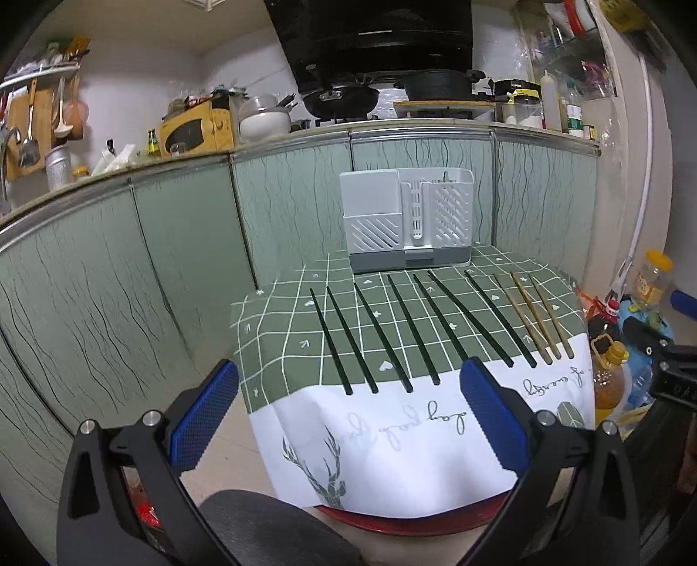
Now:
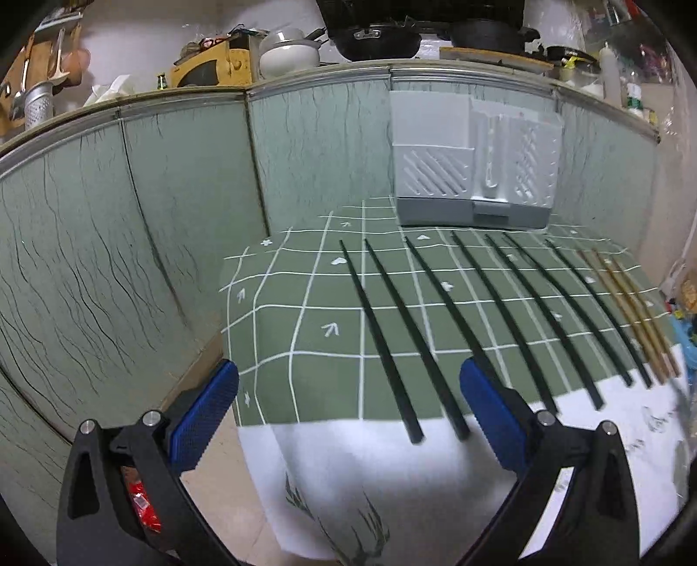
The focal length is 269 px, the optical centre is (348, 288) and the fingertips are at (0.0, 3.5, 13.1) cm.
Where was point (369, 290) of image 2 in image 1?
[327, 320]
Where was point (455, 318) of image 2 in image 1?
[378, 332]
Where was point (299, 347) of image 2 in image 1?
[287, 354]
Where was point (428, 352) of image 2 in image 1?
[359, 352]
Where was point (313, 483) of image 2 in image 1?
[298, 433]
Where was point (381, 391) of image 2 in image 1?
[332, 372]
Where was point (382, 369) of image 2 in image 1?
[333, 362]
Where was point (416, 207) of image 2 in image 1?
[362, 260]
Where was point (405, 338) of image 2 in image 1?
[347, 346]
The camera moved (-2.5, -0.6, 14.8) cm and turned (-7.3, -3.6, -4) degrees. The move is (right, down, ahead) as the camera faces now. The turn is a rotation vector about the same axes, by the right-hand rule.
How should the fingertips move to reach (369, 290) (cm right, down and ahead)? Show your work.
In image 1: (327, 320)
Lens distortion: small
Corrected for the turn = (327, 320) rotated by (7.3, 3.6, 4) degrees = (343, 285)
Shift in x = 343 - 369 = -26 px
Pixels from centre = 343 - 348 = -5 px
Depth = (focal length * move right - pixels from centre * move ahead) / shift = (269 * (-2.5) - (-5) * 14.8) / (-26) = (-672.5 - (-74)) / (-26) = -598.5 / (-26) = 23.0 cm
Right of the camera = (x - centre x) * depth / focal length = (369 - 348) * 23.0 / 269 = 1.8 cm
Down from the camera = (y - centre y) * depth / focal length = (290 - 288) * 23.0 / 269 = 0.2 cm
From the fingertips = (right, down, depth) - fingertips = (1.8, 0.2, 23.0) - (0.0, 3.5, 13.1) = (1.8, -3.3, 9.9) cm
Would closing now pinch that exact spot? no
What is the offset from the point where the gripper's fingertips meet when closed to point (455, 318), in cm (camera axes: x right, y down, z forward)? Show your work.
In image 1: (378, 332)
Lens distortion: too large to triangulate
Estimated depth ≈ 19.6 cm
Right of the camera ≈ 8.3 cm
Down from the camera ≈ 2.3 cm
From the fingertips = (right, down, depth) - fingertips = (8.3, 2.3, 19.6) - (0.0, 3.5, 13.1) = (8.3, -1.2, 6.5) cm
Would closing now pinch that exact spot? no
